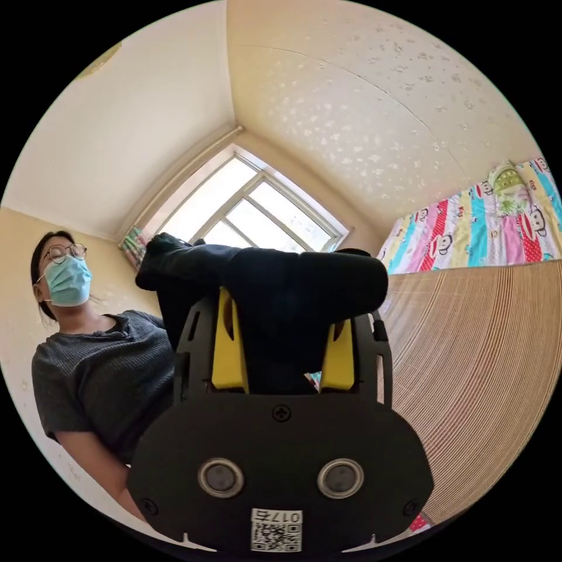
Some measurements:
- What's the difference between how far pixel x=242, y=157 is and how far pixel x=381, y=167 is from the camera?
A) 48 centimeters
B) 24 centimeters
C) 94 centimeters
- C
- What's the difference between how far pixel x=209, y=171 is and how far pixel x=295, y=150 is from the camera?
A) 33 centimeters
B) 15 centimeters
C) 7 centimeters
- A
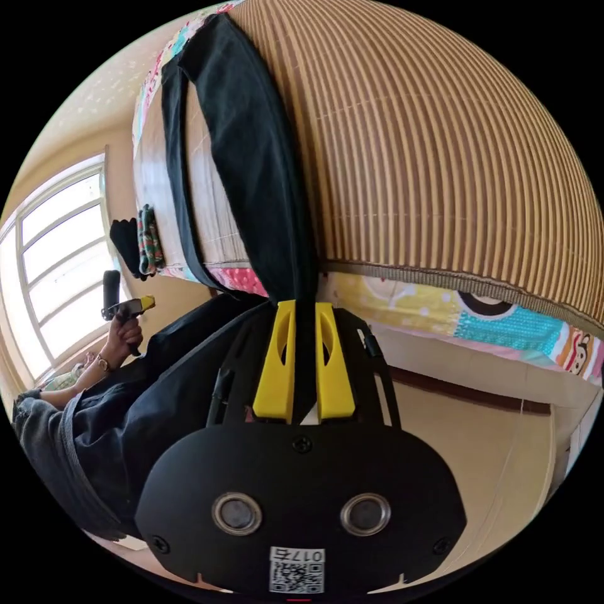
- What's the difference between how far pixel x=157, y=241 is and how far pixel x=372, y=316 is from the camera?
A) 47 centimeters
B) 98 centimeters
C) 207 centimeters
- A
